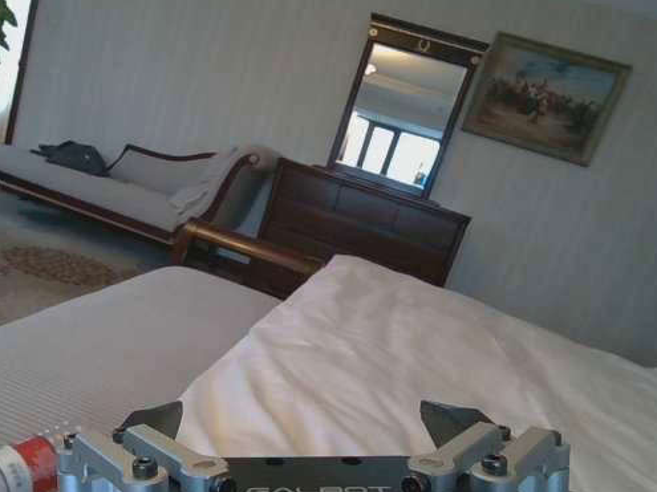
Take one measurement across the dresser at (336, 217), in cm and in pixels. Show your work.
Physical span ~ 110.5 cm
Opposite edges: (270, 198), (456, 253)
Apparent span = sqrt((456 - 270)**2 + (253 - 198)**2) = 194 px
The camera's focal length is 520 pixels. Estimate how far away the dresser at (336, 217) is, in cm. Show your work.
Depth = focal length * physical span / apparent span = 520 * 110.5 / 194 = 296.2 cm
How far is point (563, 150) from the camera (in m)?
3.11
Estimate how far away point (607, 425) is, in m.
0.78
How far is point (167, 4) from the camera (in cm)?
339.7
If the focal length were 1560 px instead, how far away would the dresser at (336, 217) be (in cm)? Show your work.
Depth = focal length * physical span / apparent span = 1560 * 110.5 / 194 = 888.6 cm
